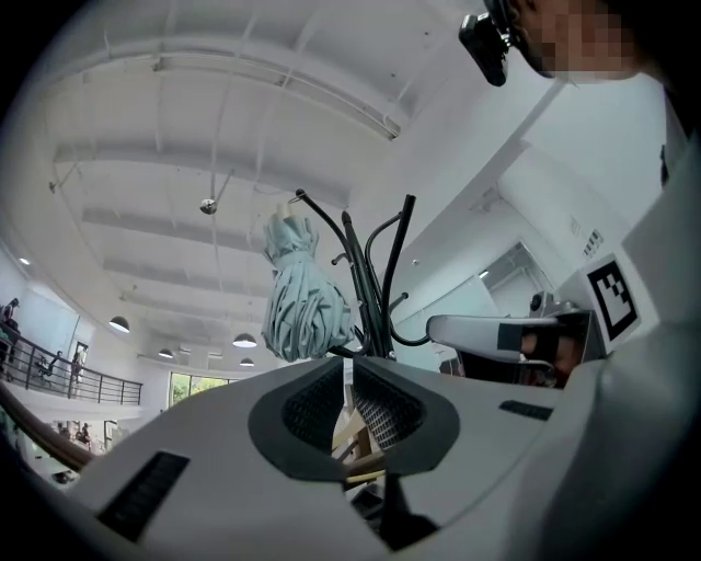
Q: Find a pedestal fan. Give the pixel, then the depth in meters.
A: not found
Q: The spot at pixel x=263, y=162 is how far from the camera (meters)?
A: 1.70
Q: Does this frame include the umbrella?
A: yes
